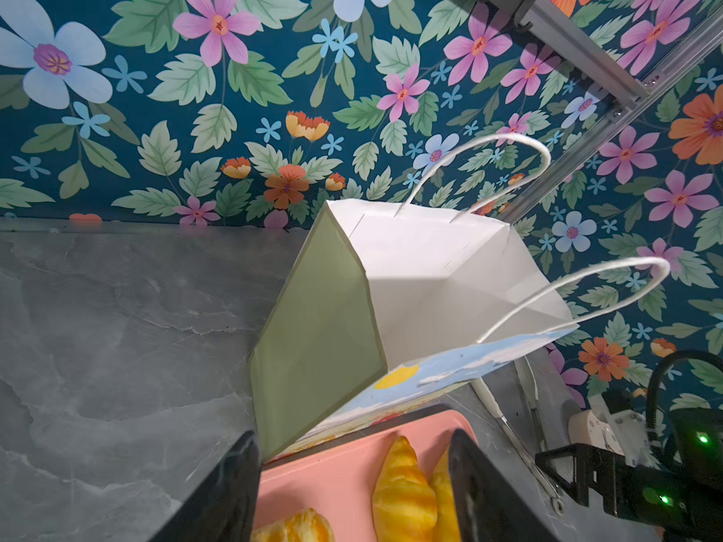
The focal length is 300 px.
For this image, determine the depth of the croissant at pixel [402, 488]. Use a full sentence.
The distance from the camera to the croissant at pixel [402, 488] is 339 mm.
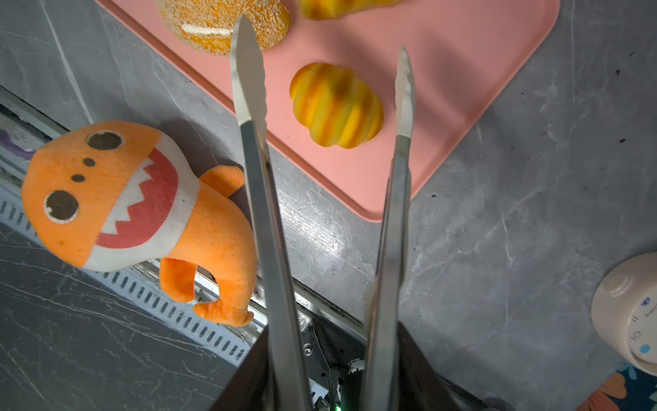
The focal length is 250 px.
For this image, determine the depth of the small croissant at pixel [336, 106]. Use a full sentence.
The distance from the camera to the small croissant at pixel [336, 106] is 212 mm.
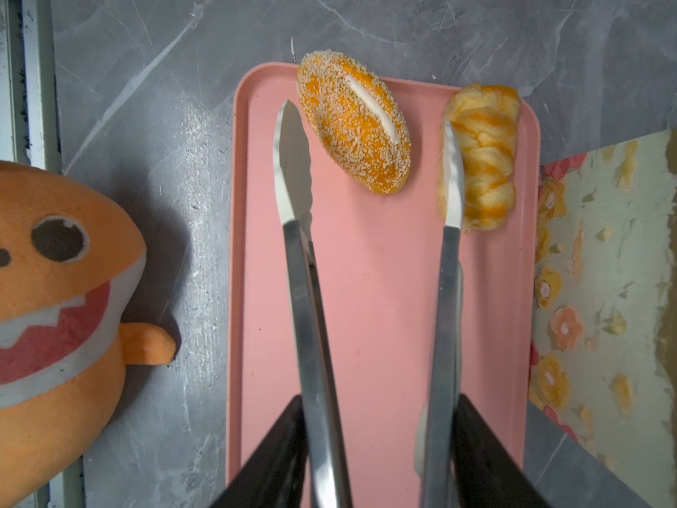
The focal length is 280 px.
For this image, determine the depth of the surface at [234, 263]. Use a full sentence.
The distance from the camera to the surface at [234, 263] is 242 mm.
